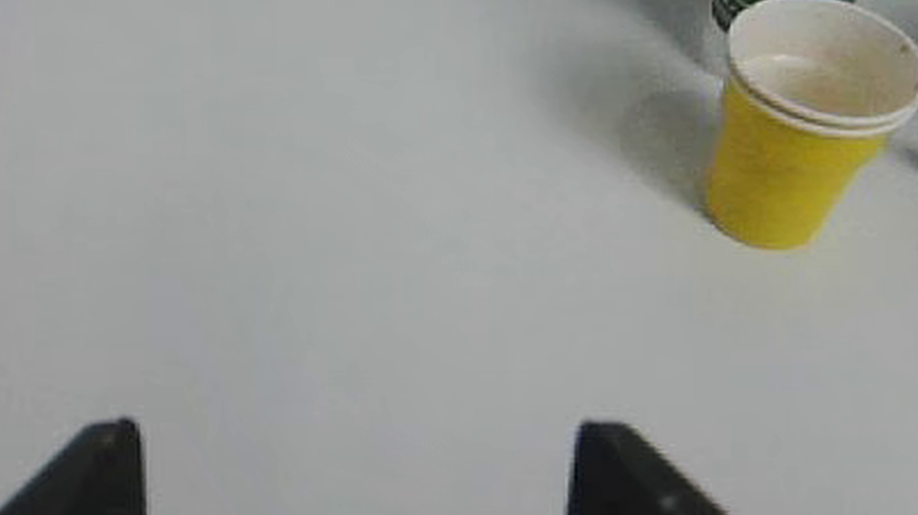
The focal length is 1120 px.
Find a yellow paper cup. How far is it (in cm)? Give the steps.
Position in the image: (809, 124)
Edges: (799, 245), (837, 0)
Size in pixels = sqrt((837 - 799)**2 + (245 - 0)**2) = 248 px
Actual size ~ 9.8 cm
Distance = focal length * actual size / size in pixels = 1120 * 9.8 / 248 = 44.3 cm
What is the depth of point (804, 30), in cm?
45.1
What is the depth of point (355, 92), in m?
0.523
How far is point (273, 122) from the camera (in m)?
0.507
